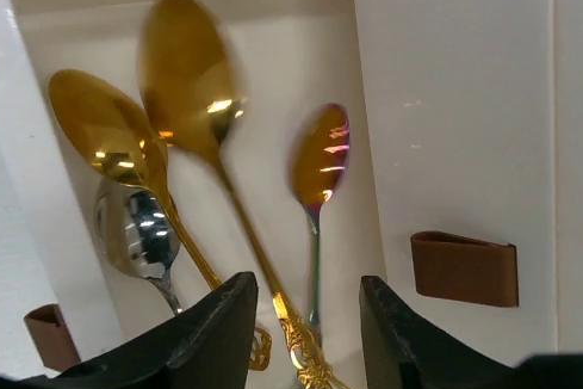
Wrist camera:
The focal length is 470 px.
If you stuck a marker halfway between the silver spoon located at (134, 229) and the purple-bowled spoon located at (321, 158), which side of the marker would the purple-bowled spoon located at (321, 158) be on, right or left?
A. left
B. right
B. right
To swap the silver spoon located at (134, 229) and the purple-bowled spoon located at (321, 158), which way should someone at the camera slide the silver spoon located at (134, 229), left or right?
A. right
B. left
A. right
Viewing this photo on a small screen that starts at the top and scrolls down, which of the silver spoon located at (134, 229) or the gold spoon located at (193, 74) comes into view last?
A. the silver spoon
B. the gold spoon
A. the silver spoon
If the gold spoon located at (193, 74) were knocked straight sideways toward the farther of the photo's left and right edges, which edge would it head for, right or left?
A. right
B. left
A. right
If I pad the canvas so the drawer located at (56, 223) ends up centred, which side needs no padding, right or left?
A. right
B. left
A. right
